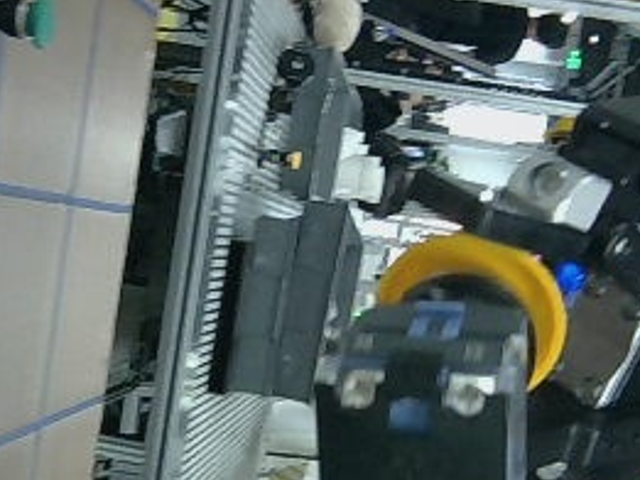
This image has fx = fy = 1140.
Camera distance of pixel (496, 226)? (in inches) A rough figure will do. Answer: Approx. 12 inches.
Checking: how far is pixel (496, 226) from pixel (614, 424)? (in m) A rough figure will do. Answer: Approx. 0.07 meters.
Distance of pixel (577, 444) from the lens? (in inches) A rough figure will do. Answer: Approx. 13 inches.
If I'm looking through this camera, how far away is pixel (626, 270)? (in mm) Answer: Approx. 313 millimeters.
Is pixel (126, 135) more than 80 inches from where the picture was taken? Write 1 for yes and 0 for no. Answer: 0
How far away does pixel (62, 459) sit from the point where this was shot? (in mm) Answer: Approx. 933 millimeters.
